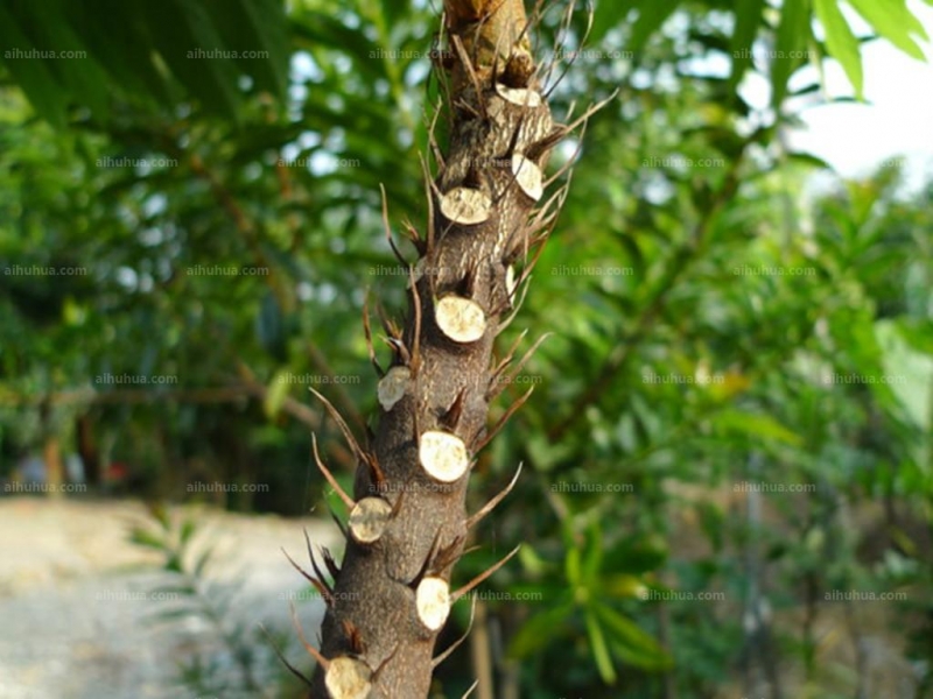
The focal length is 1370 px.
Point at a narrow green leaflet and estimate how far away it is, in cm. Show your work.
Location: (632, 641)
Endpoints: (596, 607), (664, 668)
Size in pixels = sqrt((664 - 596)^2 + (668 - 607)^2) = 91 px
Actual size: about 10.5 cm
Depth = focal length * actual size / size in pixels = 1370 * 10.5 / 91 = 158.1 cm
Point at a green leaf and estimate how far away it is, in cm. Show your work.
Location: (756, 426)
Endpoints: (717, 416), (800, 439)
Size in pixels = sqrt((800 - 717)^2 + (439 - 416)^2) = 86 px
Actual size: about 10.5 cm
Depth = focal length * actual size / size in pixels = 1370 * 10.5 / 86 = 167.3 cm
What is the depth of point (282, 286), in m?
1.79
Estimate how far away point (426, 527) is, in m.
0.91
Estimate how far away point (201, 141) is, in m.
1.73
